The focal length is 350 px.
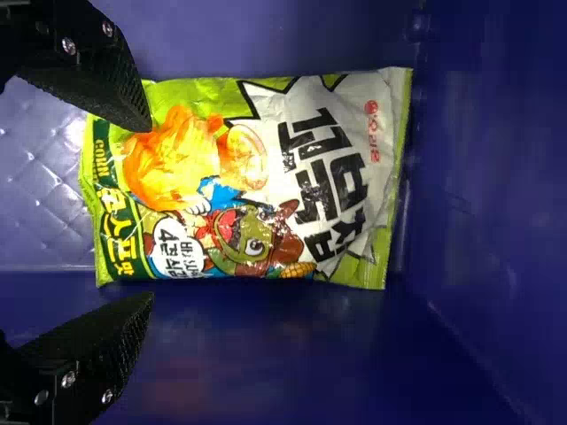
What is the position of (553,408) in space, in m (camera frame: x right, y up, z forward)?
(0.120, -0.090, 0.157)

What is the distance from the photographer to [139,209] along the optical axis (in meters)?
0.237

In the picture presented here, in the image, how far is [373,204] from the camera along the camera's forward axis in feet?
0.844

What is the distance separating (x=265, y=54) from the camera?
0.866ft

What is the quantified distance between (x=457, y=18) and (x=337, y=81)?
86mm

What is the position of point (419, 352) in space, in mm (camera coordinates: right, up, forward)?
(81, -87, 212)

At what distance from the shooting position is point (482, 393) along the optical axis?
0.603ft

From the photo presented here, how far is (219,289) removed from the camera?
27.2cm

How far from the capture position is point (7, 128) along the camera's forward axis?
0.267 meters

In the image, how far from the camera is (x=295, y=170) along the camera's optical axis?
0.234 metres

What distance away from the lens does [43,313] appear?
23.5cm

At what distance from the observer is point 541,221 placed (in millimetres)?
162

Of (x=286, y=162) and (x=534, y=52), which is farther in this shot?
(x=286, y=162)

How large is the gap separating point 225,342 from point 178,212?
90mm

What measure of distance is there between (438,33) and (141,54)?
0.219 m

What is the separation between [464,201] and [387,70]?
0.108 meters

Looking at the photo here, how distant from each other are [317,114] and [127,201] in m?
0.142

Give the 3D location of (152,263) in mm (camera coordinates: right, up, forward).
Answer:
(-95, -37, 245)

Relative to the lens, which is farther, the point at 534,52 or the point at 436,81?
the point at 436,81

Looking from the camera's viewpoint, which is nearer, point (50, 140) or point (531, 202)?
point (531, 202)
